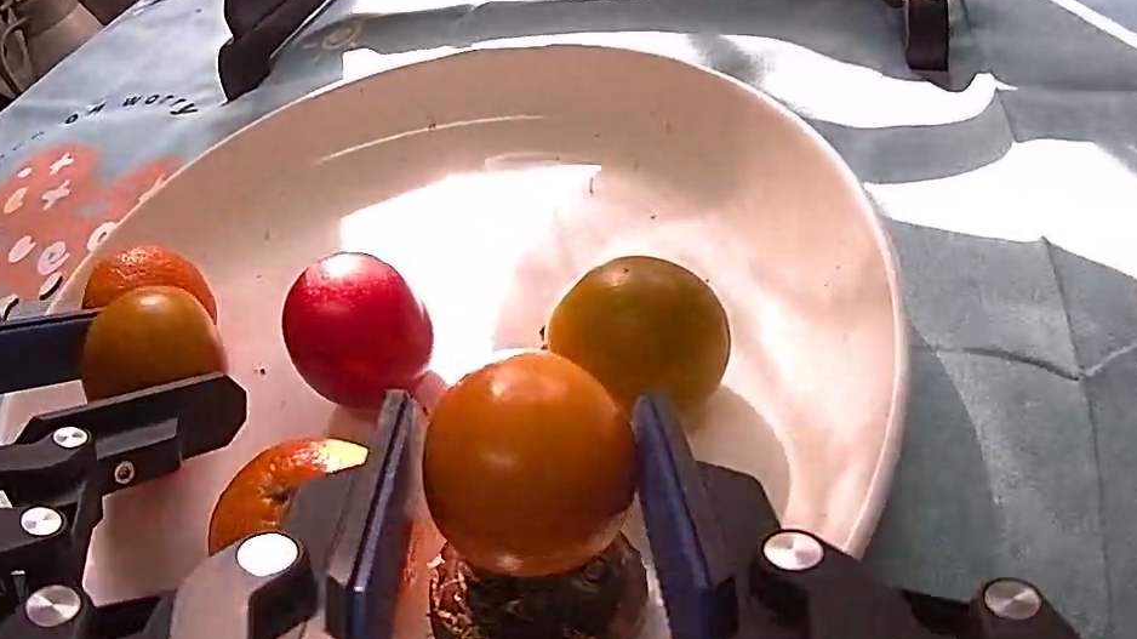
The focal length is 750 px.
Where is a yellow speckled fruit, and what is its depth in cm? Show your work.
Position in the image: (640, 321)
Opposite edges: (581, 279), (718, 387)
Size in pixels = √((718 - 581)² + (387 - 279)²) = 174 px
Real size ≈ 3.8 cm
Distance from the camera = focal length · real size / size in pixels = 750 · 3.8 / 174 = 16.4 cm
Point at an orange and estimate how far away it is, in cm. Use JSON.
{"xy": [526, 452], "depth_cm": 10.3}
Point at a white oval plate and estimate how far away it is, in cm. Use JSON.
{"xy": [498, 169], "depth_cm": 26.0}
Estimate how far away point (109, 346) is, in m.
0.158
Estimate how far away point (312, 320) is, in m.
0.176
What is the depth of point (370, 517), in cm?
8.6
